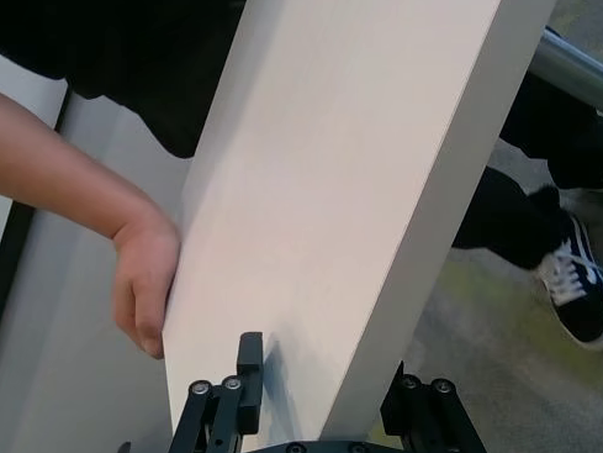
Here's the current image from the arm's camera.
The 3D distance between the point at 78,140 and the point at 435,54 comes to 126 centimeters.
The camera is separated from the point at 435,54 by 13 centimeters.
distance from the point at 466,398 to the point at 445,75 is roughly 110 centimeters
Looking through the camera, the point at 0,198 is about 119 centimeters away.
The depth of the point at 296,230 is 19 centimeters.
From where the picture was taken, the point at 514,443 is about 95 centimeters away.
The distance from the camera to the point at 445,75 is 13 centimeters.
